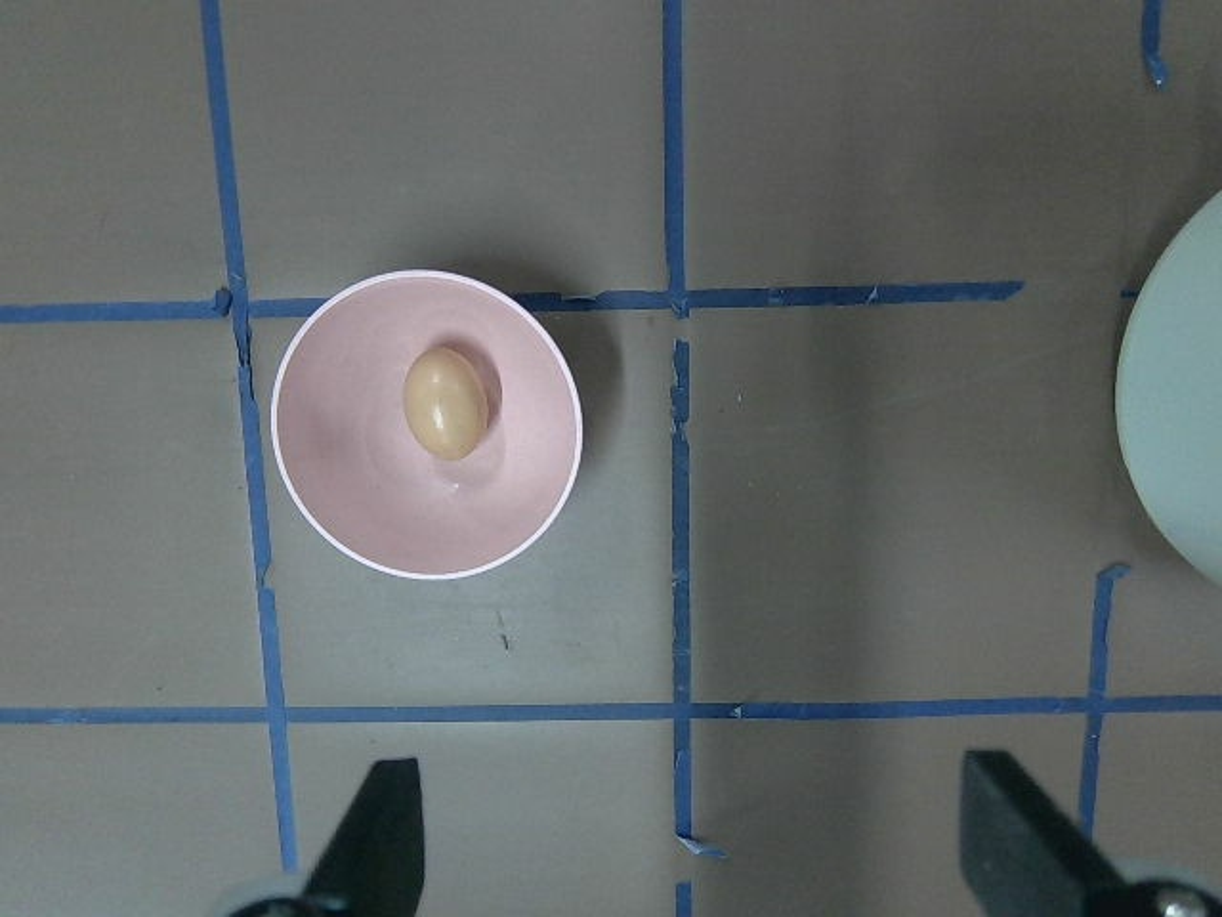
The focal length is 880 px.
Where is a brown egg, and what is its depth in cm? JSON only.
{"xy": [445, 402], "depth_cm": 45.4}
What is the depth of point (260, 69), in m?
0.462
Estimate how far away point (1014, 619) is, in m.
0.504
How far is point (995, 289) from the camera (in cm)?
47.2
